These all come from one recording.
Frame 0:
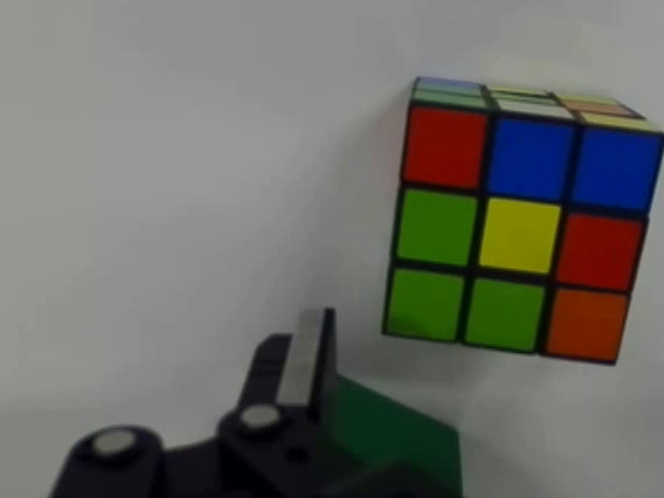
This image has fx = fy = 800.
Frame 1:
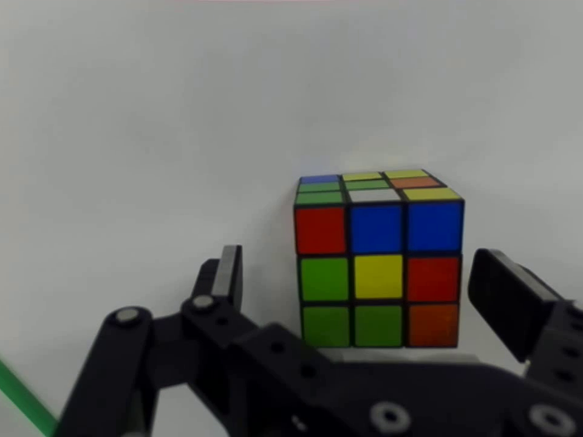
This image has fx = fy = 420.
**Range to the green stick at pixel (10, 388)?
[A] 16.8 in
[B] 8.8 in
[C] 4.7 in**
[B]

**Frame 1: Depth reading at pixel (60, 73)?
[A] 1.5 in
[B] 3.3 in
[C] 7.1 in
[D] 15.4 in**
[C]

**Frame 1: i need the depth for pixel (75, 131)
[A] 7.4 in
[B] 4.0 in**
[A]

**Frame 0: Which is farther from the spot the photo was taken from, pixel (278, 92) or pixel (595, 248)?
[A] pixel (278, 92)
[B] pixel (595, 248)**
[A]

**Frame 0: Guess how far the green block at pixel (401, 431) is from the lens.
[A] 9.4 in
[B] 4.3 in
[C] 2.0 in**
[A]

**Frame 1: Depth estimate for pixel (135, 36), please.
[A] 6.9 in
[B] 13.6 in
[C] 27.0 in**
[A]

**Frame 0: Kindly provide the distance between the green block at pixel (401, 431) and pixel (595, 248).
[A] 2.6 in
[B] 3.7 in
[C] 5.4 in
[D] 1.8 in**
[B]

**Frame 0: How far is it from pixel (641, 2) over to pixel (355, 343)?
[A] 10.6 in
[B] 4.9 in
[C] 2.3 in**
[B]

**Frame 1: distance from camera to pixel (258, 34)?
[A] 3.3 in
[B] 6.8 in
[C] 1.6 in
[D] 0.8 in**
[B]

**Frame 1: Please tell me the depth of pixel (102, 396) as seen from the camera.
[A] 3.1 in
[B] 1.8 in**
[A]

